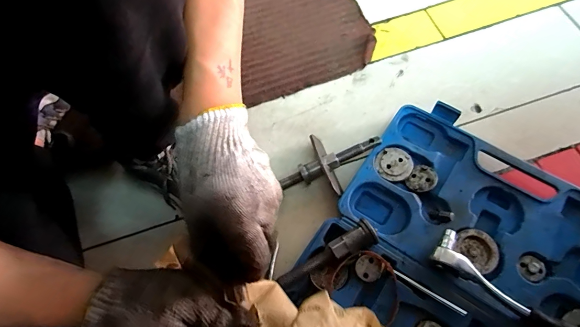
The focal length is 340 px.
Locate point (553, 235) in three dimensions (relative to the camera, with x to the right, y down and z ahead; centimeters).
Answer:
(32.4, 8.8, 41.9)

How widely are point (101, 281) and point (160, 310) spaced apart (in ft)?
0.202

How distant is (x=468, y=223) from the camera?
42.9 cm

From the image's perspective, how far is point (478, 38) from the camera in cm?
58.4

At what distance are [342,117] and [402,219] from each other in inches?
7.10

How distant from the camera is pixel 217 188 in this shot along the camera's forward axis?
246mm

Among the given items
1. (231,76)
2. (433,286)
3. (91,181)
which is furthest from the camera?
(91,181)

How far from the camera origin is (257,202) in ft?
0.808

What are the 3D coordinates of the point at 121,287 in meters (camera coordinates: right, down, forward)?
(-0.134, 0.099, 0.272)

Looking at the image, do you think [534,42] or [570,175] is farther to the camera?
[534,42]

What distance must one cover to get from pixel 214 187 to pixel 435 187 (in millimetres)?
324

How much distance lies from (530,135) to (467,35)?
0.204 meters

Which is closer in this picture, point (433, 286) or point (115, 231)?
point (433, 286)

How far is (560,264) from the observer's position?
1.334 ft

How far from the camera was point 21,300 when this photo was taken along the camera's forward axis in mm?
259

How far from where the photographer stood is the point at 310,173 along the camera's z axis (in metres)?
0.462

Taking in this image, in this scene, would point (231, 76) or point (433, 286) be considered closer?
point (231, 76)

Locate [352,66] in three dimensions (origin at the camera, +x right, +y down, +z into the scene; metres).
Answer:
(0.103, -0.160, 0.563)

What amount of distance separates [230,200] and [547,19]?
0.661 meters

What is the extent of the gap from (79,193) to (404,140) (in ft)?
1.572

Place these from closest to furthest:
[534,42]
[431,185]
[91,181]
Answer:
1. [431,185]
2. [91,181]
3. [534,42]

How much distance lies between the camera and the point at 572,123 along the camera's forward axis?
50.4 cm

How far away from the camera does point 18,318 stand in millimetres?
264
